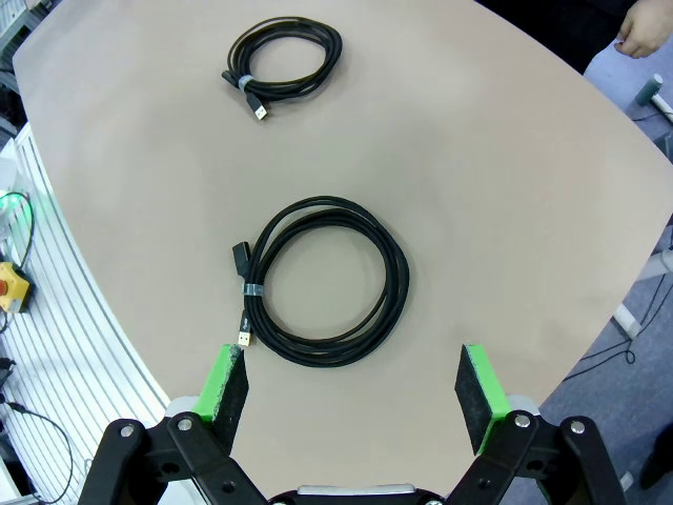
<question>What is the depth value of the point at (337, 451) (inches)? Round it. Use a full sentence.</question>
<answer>Seen from the camera, the point at (337, 451) lies at a depth of 13 in.</answer>
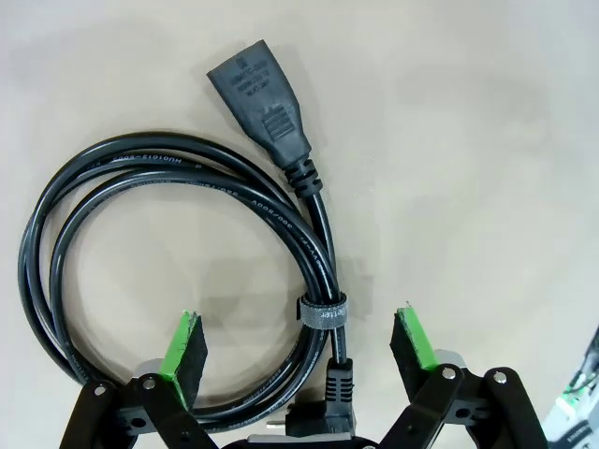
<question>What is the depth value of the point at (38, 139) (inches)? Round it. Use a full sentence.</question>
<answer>Seen from the camera, the point at (38, 139) lies at a depth of 4 in.</answer>
